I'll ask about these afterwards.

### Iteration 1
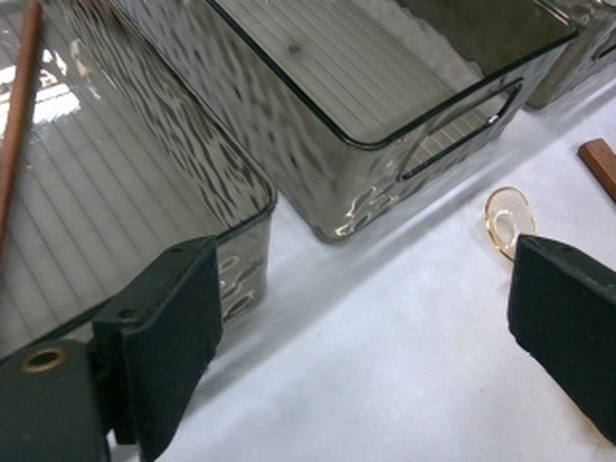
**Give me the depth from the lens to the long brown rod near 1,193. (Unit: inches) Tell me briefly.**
Close to 7.9 in.

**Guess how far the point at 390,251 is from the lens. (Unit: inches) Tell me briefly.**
Somewhere near 8.5 in.

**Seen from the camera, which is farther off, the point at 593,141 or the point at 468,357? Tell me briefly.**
The point at 593,141, by depth.


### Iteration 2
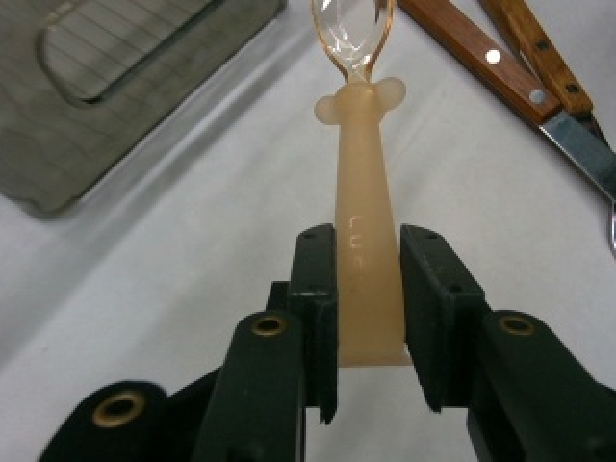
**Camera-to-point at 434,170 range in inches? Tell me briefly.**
Close to 6.7 in.

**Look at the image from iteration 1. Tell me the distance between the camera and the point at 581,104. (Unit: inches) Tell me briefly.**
Approximately 11.5 in.


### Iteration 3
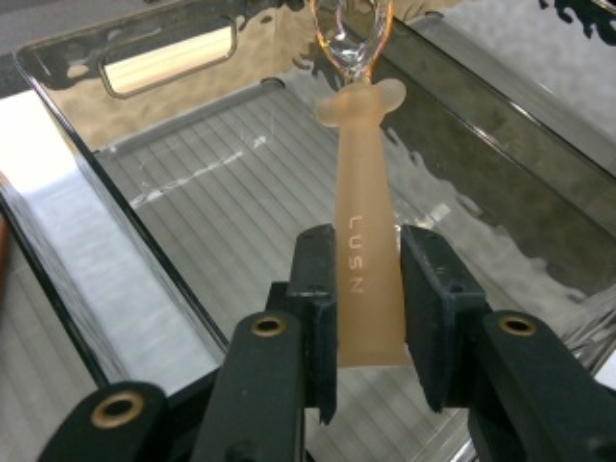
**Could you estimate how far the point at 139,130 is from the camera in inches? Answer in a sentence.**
That's 10.8 in.

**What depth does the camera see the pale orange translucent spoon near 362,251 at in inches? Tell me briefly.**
Depth: 3.4 in.


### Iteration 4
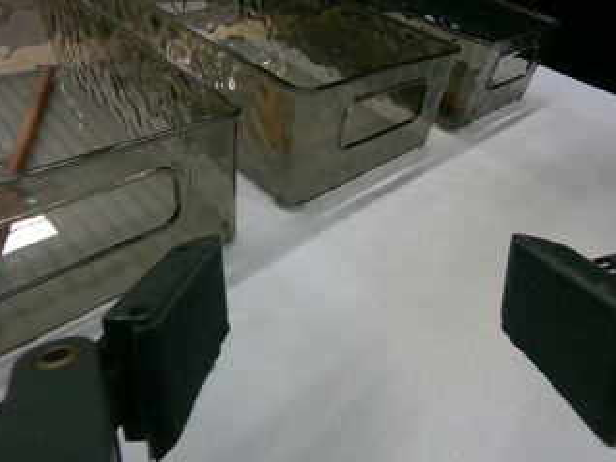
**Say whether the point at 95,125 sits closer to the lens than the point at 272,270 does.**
no

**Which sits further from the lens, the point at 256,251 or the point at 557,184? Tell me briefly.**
Looks like the point at 557,184.

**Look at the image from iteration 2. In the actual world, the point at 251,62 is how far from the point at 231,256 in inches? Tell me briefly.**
Around 3.7 in, point to point.

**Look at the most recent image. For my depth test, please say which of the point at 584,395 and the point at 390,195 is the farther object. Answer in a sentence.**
The point at 390,195 is deeper.

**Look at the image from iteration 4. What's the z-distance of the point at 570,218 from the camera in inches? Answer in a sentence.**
The depth is 11.1 in.

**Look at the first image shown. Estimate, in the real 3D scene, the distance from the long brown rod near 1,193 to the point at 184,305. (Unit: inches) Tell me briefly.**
Straight line: 6.8 in.

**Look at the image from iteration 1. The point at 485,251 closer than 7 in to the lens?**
no

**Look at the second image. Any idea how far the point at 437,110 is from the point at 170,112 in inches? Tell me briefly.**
Straight line: 4.5 in.

